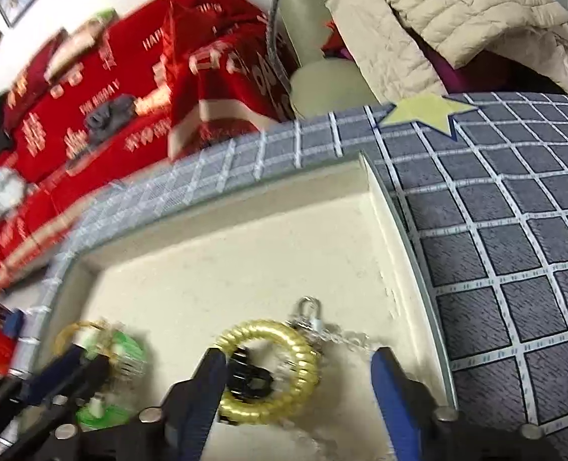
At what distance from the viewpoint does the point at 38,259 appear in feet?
4.199

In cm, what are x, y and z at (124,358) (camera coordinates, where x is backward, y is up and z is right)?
(-16.4, -7.7, -10.2)

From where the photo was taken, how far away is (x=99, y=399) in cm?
14.3

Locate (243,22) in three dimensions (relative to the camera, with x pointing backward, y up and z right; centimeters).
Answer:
(-112.5, 92.5, -18.5)

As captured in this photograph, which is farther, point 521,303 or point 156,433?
point 521,303

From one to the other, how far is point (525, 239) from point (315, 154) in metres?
0.194

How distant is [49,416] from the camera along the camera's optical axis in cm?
9.6

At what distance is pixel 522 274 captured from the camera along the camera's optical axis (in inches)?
5.32

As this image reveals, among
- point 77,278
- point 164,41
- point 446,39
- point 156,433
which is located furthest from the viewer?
point 164,41

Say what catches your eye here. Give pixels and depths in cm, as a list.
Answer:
- yellow coil (271, 371): 13.6 cm
- grid cloth (556, 261): 13.0 cm

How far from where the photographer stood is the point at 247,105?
2.563 feet

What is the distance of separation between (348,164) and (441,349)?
139 millimetres

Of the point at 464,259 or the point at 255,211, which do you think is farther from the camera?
the point at 255,211

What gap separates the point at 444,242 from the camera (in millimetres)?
170

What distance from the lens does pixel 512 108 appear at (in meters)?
0.249

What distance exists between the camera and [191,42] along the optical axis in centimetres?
87.8

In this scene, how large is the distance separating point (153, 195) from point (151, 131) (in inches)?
27.92

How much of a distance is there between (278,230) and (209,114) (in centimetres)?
66.6
